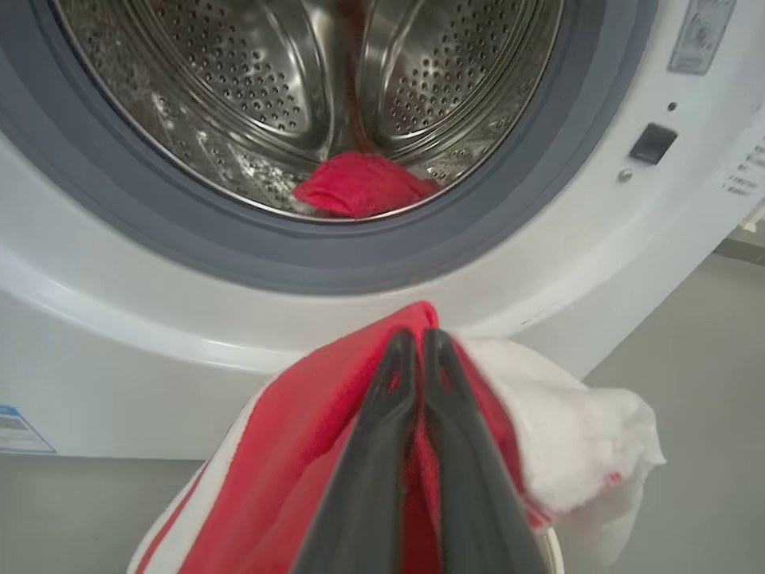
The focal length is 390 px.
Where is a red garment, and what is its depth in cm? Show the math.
Position in the image: (359, 186)
Endpoints: (363, 217), (370, 154)
Size in the image = √((370 − 363)² + (217 − 154)²) = 63 px
True size ≈ 5.5 cm
Depth = focal length × true size / size in the image = 390 × 5.5 / 63 = 34.0 cm
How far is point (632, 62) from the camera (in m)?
0.21
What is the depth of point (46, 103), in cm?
19.4
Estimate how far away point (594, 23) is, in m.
0.20
